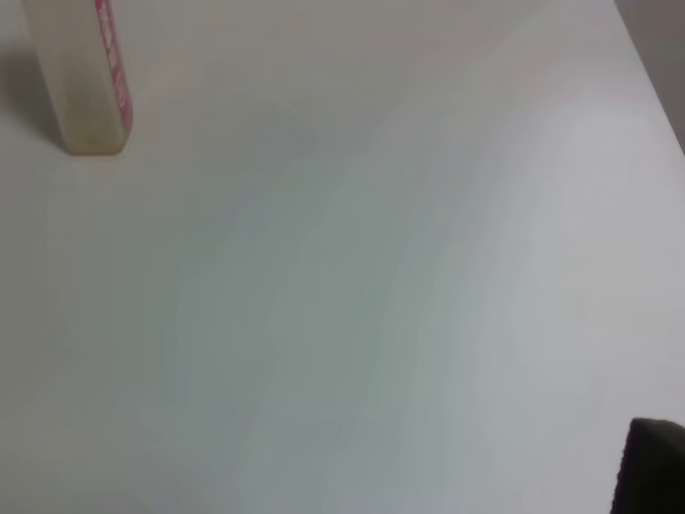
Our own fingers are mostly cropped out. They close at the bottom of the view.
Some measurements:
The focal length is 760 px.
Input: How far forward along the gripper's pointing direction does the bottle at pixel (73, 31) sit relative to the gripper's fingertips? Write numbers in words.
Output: thirty-five centimetres
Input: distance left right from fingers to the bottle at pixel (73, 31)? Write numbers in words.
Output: twelve centimetres to the left
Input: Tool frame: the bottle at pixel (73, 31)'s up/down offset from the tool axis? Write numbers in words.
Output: five centimetres up
